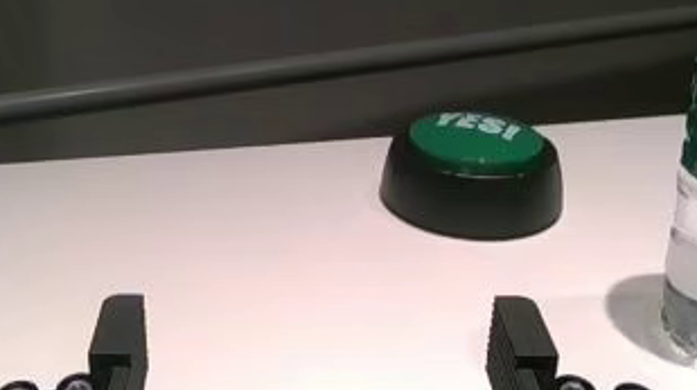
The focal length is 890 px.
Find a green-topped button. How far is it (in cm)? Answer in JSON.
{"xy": [468, 174], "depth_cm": 38.5}
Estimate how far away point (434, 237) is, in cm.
39.4
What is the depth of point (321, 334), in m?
0.326
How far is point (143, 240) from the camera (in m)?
0.391
